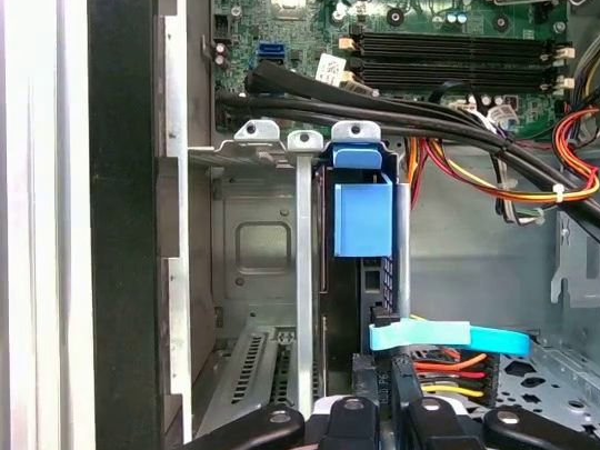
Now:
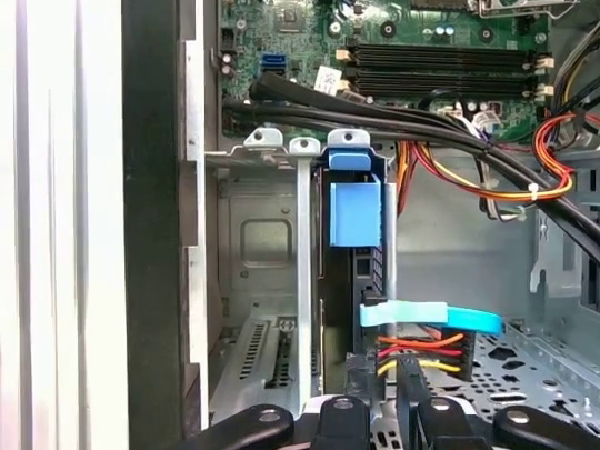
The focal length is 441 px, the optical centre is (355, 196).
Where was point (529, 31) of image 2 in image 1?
[547, 19]
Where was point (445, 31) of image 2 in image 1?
[456, 19]
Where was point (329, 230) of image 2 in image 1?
[333, 236]
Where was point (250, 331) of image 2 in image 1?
[246, 344]
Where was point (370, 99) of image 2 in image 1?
[376, 92]
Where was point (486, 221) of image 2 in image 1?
[501, 224]
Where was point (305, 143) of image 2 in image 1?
[305, 138]
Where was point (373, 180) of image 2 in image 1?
[384, 180]
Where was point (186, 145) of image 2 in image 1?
[165, 138]
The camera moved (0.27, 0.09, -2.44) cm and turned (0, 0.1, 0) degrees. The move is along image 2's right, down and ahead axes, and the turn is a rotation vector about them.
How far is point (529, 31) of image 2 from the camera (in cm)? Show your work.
Match in image 1: (547, 19)
Lens distortion: small
Corrected for the turn = (547, 19) rotated by (0, -0.1, 0) degrees = (546, 19)
Shift in x = 546 - 529 = 17 px
Pixels from centre = 546 - 355 = 191 px
Depth = (focal length × move right - pixels from centre × move ahead) / shift = (441 × 0.27 - 191 × (-2.44)) / 17 = (119.07 - (-466.04)) / 17 = 585.11 / 17 = 34.4 cm
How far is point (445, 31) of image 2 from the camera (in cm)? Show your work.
Match in image 1: (456, 19)
Lens distortion: small
Corrected for the turn = (456, 19) rotated by (0, -0.1, 0) degrees = (455, 19)
Shift in y = 19 - 31 = -12 px
Pixels from centre = 19 - 196 = -177 px
Depth = (focal length × move down - pixels from centre × move ahead) / shift = (441 × 0.09 - (-177) × (-2.44)) / (-12) = (39.69 - 431.88) / (-12) = -392.19 / (-12) = 32.7 cm
